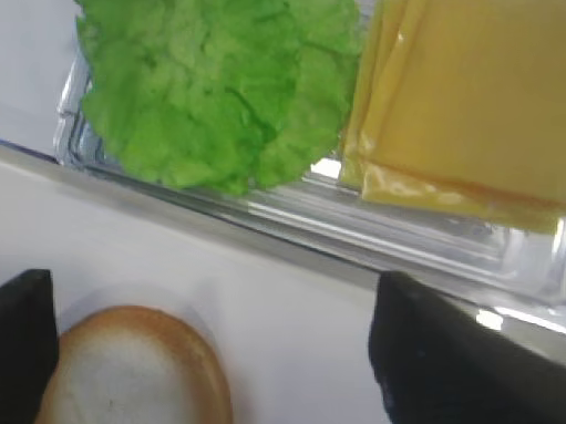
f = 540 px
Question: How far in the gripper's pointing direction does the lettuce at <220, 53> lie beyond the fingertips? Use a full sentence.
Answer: The approach depth from the fingertips to the lettuce at <220, 53> is about 5.2 in.

